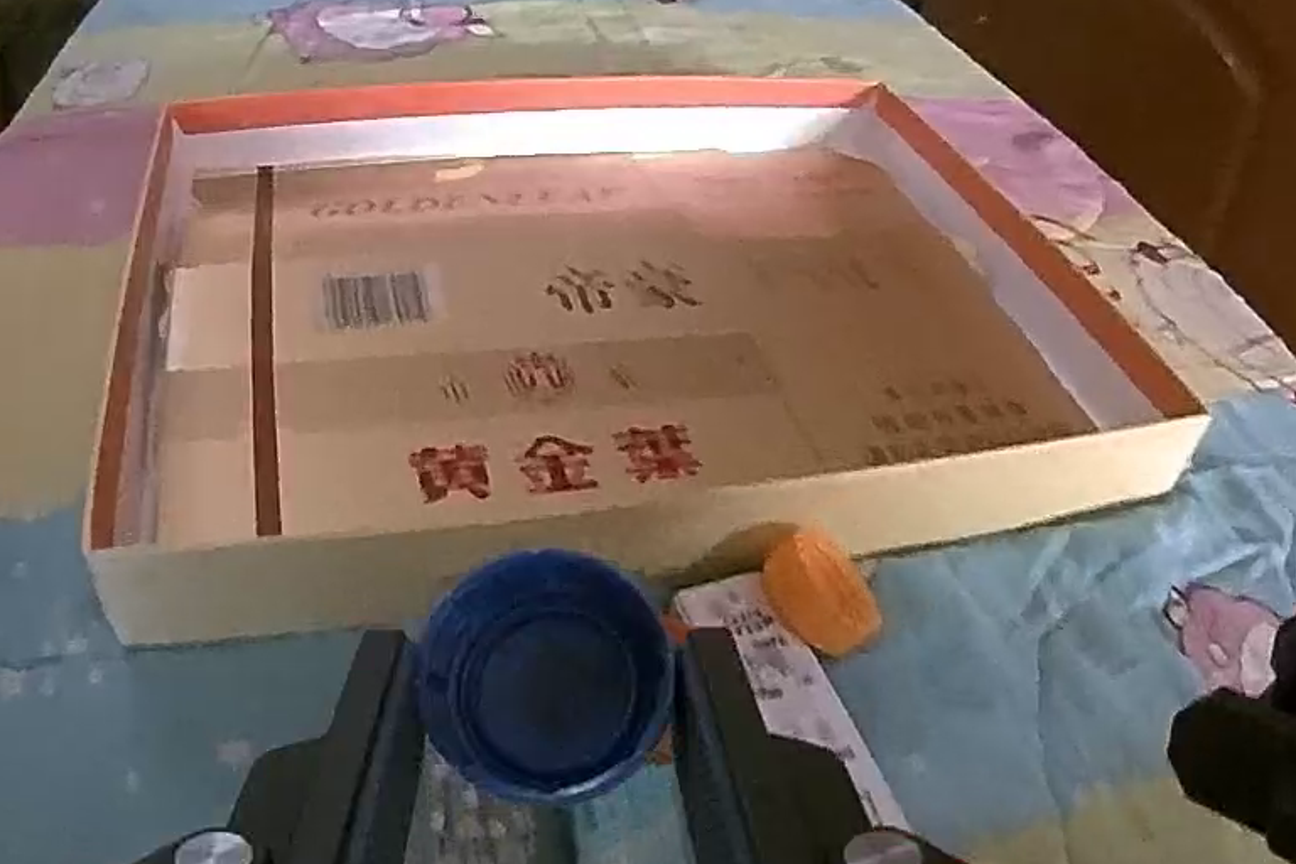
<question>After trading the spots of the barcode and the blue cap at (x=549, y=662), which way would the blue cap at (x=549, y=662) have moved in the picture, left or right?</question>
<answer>left</answer>
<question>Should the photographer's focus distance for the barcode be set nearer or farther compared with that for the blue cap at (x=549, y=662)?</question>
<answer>farther</answer>
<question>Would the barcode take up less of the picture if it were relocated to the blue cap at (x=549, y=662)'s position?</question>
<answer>no</answer>
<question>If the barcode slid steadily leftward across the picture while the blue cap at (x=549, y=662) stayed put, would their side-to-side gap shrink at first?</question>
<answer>no</answer>
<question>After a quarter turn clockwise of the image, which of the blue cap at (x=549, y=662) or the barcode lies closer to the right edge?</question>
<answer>the barcode</answer>
